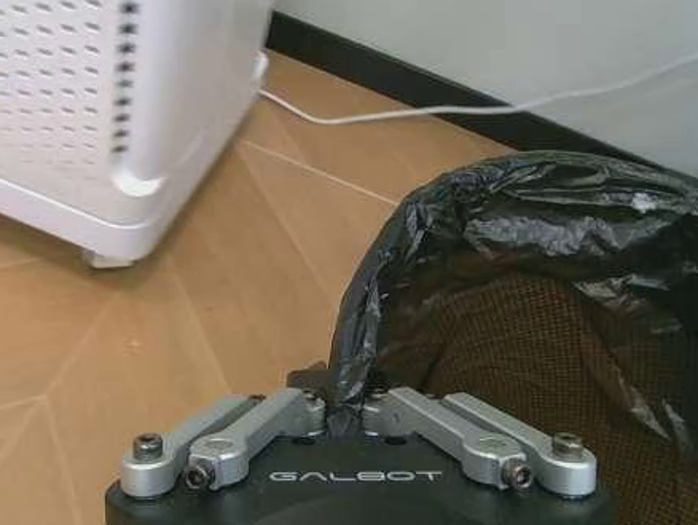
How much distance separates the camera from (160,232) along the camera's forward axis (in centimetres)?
53.8

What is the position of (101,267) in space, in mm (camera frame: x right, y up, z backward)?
(-234, -5, -576)

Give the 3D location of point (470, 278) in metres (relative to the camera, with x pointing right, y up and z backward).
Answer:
(0.047, -0.006, -0.250)

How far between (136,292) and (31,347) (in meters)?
0.104

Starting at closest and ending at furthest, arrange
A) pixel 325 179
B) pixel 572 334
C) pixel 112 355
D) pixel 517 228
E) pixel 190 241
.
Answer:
pixel 517 228 → pixel 572 334 → pixel 112 355 → pixel 190 241 → pixel 325 179

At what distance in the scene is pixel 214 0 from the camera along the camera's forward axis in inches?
16.99

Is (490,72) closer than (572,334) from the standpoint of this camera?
No

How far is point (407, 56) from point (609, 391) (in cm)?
70.9

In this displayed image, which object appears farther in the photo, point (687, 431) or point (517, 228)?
point (687, 431)

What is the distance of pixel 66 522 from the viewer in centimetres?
43.0

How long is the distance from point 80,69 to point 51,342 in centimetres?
23.9

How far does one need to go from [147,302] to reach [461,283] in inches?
15.51

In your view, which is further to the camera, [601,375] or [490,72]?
[490,72]

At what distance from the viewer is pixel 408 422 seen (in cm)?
18.0

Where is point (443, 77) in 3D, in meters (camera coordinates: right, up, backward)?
(0.135, 0.266, -0.901)

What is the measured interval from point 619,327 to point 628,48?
674mm

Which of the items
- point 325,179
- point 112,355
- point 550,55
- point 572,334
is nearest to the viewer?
point 572,334

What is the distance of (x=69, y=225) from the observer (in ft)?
1.633

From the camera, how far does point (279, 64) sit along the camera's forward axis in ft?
2.964

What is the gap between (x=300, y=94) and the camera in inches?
34.29

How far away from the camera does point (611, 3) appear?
0.787 meters

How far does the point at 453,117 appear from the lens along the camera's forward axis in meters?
0.923

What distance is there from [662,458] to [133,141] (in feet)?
1.225
